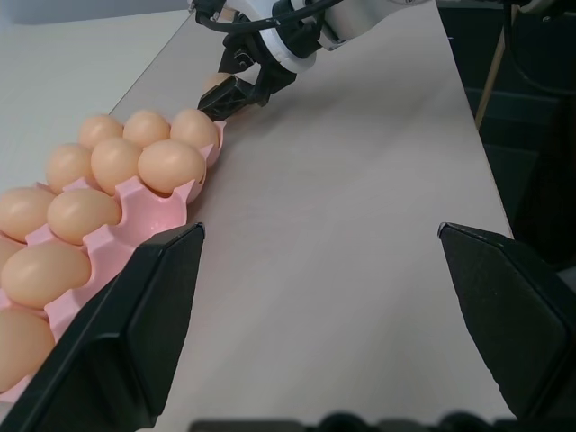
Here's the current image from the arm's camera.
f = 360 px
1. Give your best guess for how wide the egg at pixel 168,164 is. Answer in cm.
4.6 cm.
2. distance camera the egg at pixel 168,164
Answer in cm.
25.0 cm.
